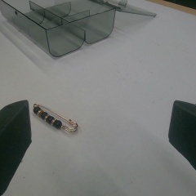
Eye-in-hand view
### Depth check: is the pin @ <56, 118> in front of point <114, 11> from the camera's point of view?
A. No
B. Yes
B.

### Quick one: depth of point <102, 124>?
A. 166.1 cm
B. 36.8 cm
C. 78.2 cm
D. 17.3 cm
D.

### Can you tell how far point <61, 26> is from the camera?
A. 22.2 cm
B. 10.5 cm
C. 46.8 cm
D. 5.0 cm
A.

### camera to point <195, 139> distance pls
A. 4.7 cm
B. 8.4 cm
B.

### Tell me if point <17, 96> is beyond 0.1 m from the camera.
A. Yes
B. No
A.

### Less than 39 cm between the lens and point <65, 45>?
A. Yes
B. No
A.

